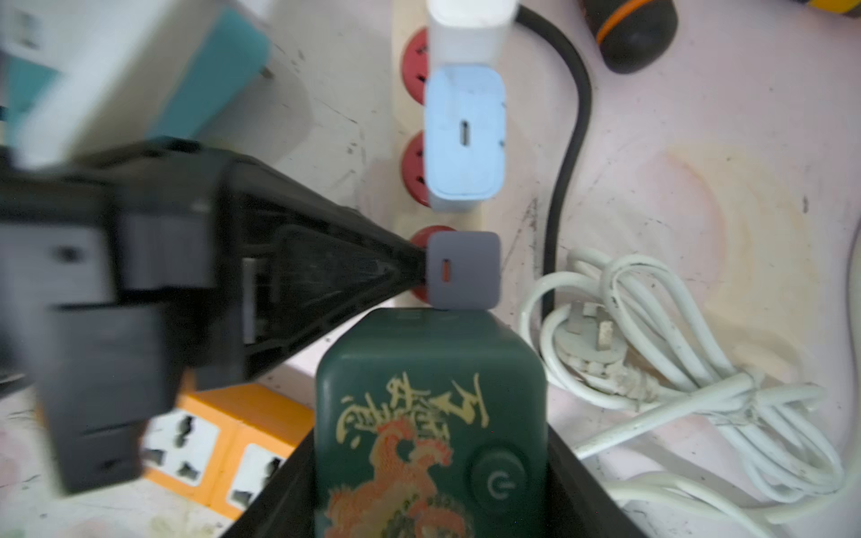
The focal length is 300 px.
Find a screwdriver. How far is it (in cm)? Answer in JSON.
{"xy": [624, 27], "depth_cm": 14.5}
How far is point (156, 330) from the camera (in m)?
0.06
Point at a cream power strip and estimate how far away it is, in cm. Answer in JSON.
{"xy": [400, 116], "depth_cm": 17.0}
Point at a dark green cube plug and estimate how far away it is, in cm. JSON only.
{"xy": [419, 396], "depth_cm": 7.0}
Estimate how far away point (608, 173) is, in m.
0.17
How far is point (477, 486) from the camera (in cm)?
6.8
